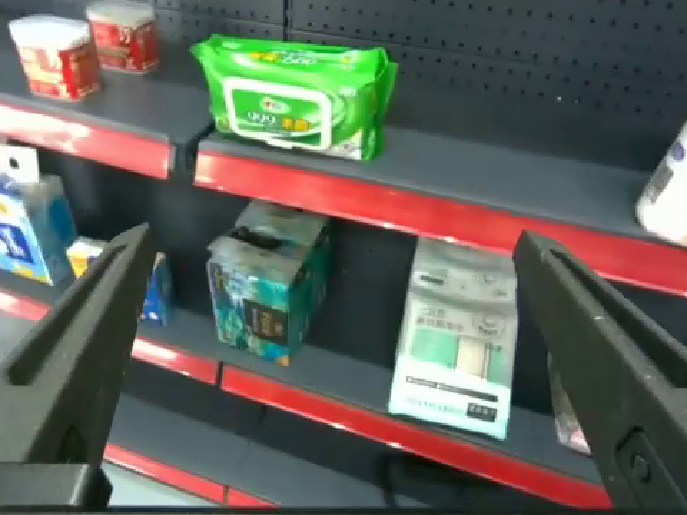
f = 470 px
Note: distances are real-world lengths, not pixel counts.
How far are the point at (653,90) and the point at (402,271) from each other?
45.2 centimeters.
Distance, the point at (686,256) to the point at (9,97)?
73.9 centimeters.
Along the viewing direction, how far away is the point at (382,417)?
70.5 centimeters.
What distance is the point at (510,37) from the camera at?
63.9 centimeters.
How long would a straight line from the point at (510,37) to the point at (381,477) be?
84.5 centimeters.
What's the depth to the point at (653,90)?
63.4 centimeters.
